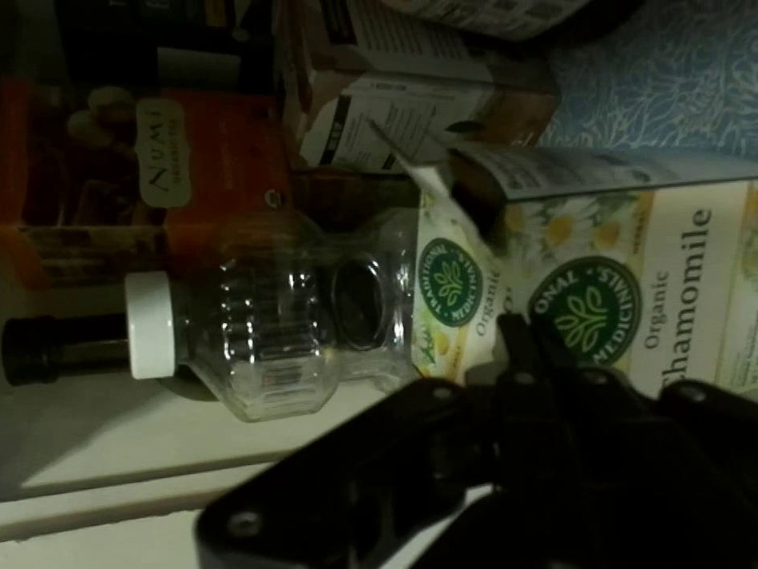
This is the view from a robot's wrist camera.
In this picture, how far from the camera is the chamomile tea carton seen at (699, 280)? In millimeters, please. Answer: It's roughly 184 millimeters from the lens.
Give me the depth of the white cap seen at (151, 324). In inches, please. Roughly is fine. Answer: Close to 8 inches.
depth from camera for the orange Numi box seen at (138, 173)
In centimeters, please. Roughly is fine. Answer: It's about 28 centimeters away.
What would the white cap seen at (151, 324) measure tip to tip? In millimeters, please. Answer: around 39 millimeters
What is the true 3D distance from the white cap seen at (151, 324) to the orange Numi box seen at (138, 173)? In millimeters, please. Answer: Around 108 millimeters.
